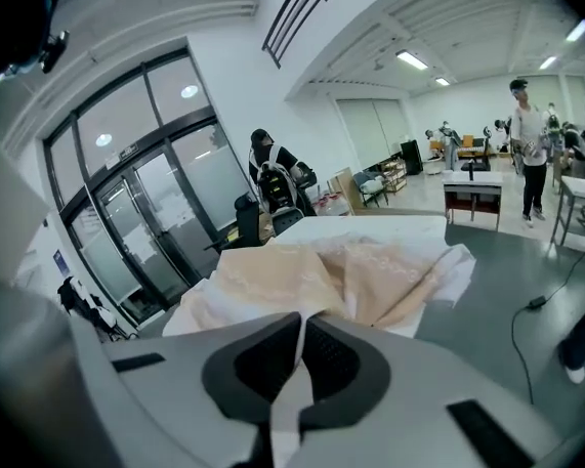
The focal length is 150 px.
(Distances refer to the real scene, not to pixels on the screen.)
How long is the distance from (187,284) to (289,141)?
308.3cm

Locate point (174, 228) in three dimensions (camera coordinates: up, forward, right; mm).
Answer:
(90, 2280, -1976)

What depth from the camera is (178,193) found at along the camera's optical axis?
2220 millimetres

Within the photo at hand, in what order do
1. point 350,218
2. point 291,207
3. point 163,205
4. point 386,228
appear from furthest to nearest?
point 163,205 → point 291,207 → point 350,218 → point 386,228

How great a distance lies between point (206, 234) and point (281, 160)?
1.949 m

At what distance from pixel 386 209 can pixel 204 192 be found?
131.01 inches

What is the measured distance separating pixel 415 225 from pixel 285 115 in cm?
291.0

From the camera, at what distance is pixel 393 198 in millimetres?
3078

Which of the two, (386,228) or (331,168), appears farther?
(331,168)

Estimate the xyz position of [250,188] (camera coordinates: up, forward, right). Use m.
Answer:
(0.808, 2.697, -0.760)

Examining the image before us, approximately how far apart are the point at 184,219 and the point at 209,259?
2.665 ft

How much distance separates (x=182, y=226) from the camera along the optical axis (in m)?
2.333

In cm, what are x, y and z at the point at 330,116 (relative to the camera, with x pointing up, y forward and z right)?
(244.6, 268.8, 74.2)

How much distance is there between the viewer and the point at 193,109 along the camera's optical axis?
1998 mm

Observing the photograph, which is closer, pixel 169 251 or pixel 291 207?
pixel 291 207

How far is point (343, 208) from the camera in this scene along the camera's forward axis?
7.048ft

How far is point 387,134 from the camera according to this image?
11.806 feet

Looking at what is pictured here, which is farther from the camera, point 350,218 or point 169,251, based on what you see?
point 169,251

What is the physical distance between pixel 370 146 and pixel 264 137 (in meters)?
3.376

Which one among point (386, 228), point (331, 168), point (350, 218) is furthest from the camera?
point (331, 168)

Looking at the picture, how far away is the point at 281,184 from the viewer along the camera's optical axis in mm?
1265

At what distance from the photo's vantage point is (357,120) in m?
3.105

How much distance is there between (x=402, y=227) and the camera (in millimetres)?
417
